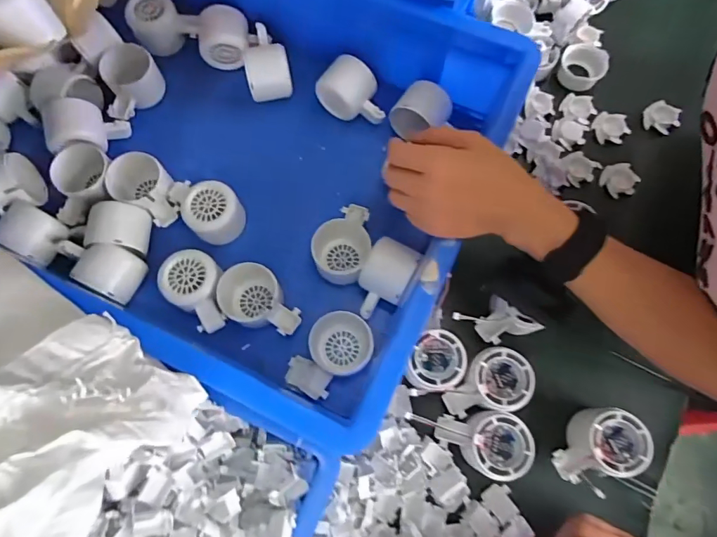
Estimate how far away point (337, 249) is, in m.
0.46
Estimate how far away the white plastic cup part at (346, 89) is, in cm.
53.3
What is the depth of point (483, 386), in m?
0.43
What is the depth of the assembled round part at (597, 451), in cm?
43.5
